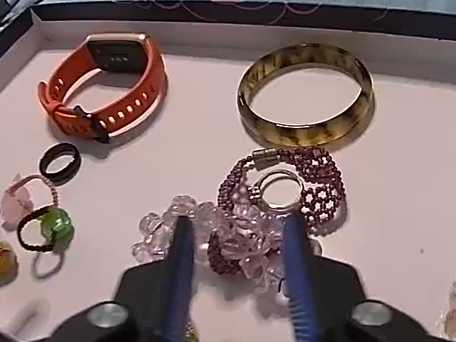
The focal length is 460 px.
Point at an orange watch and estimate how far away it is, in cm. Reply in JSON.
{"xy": [105, 51], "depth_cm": 25.2}
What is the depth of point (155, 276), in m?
0.092
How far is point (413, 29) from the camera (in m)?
0.203
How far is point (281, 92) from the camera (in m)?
0.220
